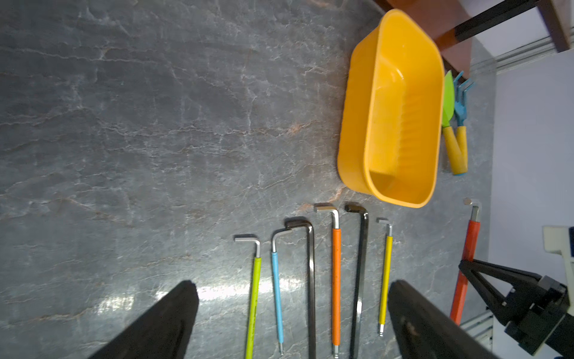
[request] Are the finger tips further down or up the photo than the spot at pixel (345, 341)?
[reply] Up.
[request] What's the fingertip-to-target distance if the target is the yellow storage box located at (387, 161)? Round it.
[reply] 32 cm.
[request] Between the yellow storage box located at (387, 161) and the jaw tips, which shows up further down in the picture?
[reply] The jaw tips.
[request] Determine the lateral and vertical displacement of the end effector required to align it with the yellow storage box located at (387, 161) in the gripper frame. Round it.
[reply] 17 cm right; 5 cm down.
